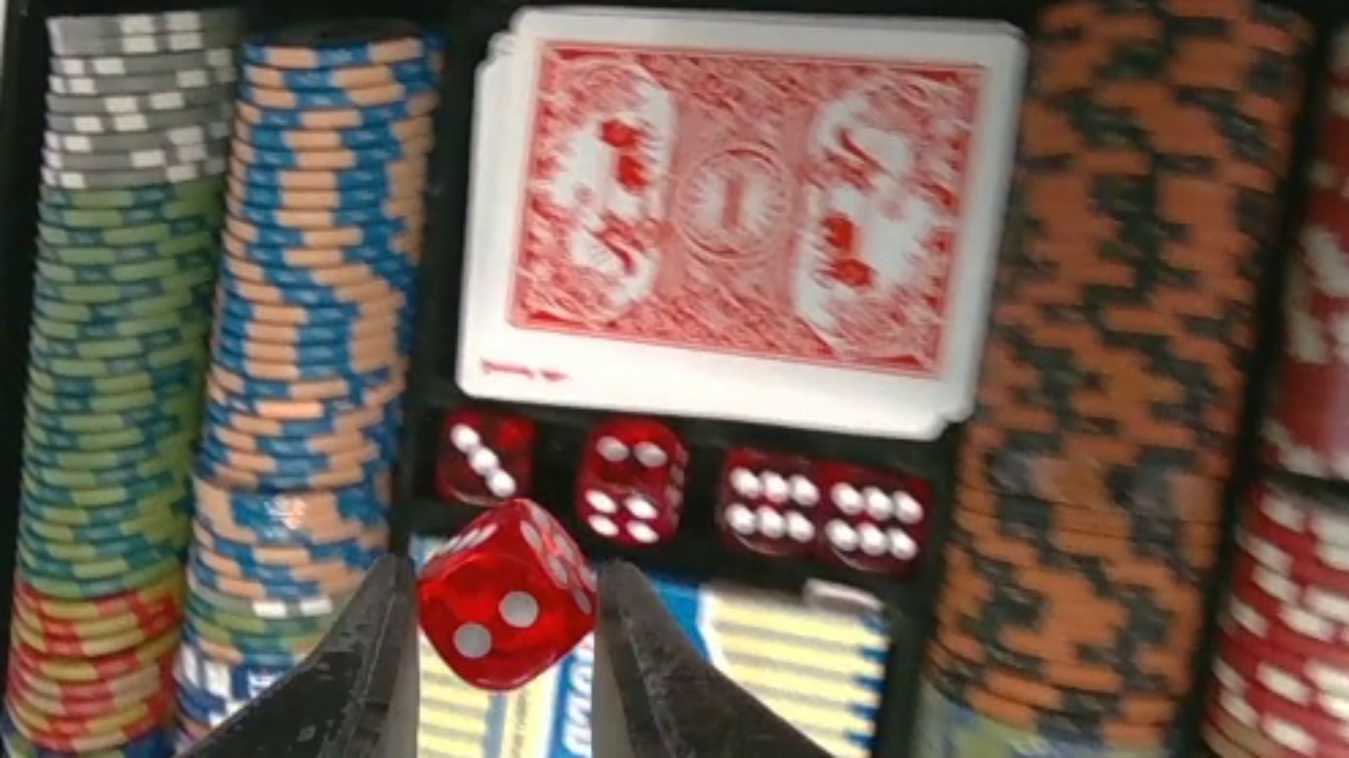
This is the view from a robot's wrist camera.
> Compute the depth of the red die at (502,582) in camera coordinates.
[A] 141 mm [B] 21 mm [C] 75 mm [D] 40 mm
A
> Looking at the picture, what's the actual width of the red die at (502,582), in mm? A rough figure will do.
22 mm
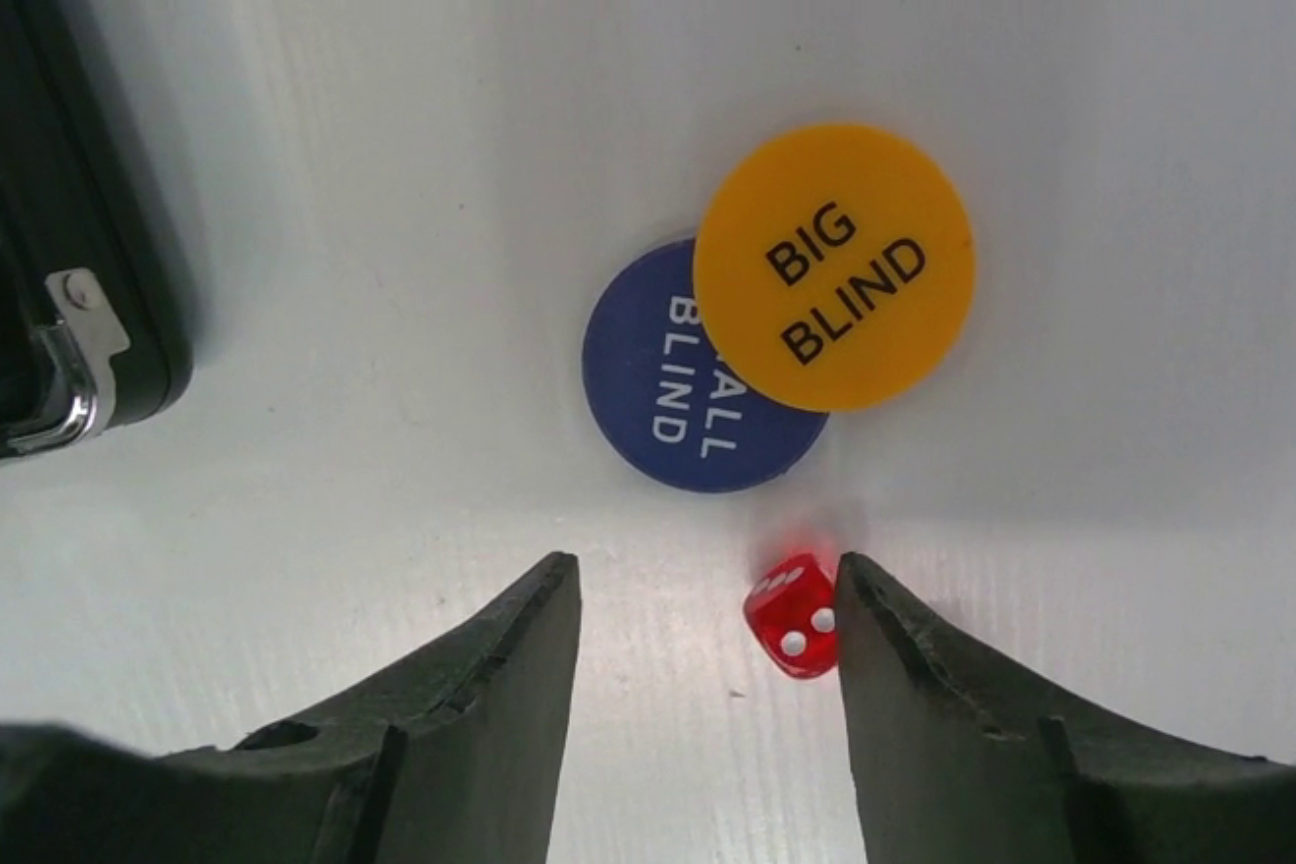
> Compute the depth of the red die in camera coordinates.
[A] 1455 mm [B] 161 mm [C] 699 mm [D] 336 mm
B
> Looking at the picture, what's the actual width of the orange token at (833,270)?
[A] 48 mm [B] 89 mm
A
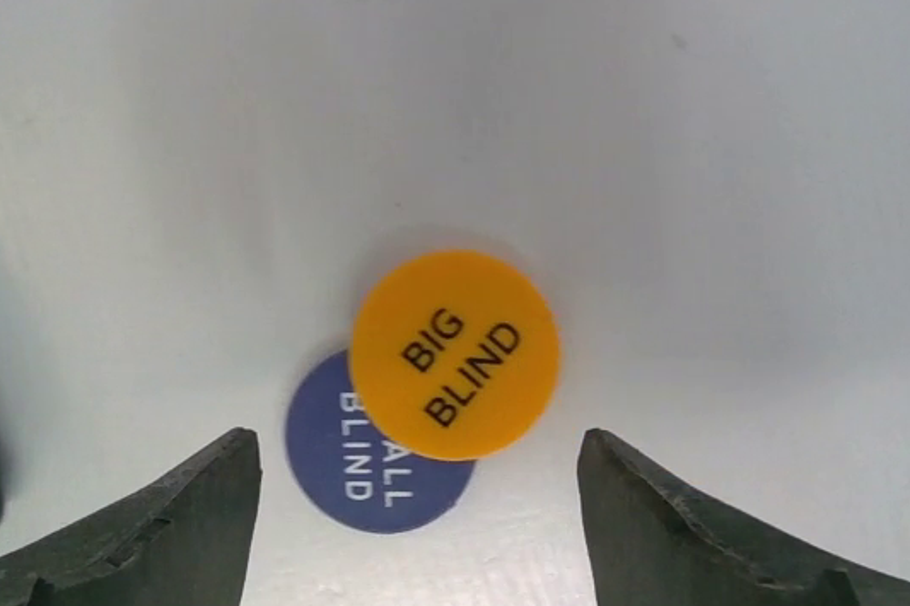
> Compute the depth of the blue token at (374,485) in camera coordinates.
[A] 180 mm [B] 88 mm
A
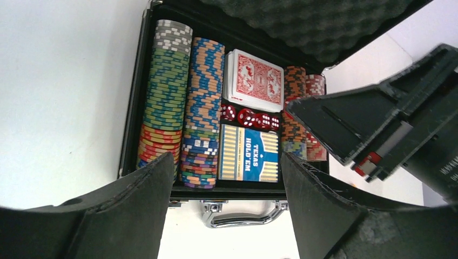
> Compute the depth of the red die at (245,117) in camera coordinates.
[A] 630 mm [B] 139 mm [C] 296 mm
C
